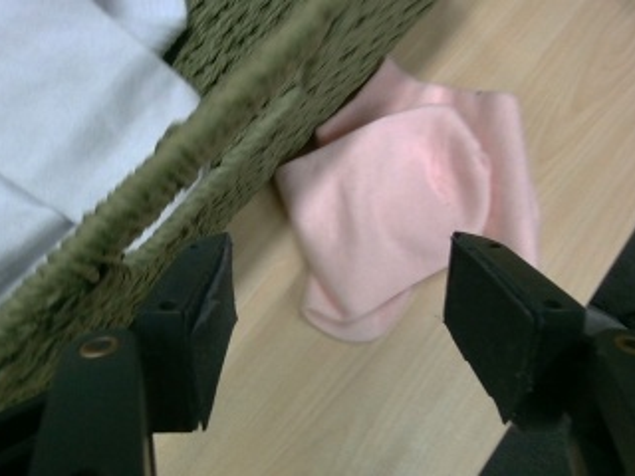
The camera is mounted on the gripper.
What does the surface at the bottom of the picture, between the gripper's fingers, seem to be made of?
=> Light wood or wood laminate
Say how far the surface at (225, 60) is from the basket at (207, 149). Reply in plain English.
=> The real-world distance between the surface at (225, 60) and the basket at (207, 149) is approximately 13.8 centimetres.
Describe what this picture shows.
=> A black gripper is held open over a crumpled pink cloth on a light wood-look surface, beside a green woven basket with pale fabric in it.
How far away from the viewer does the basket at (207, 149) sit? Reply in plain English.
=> The distance from the camera to the basket at (207, 149) is 9.8 centimetres.
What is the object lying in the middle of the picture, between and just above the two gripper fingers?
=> A pink cloth
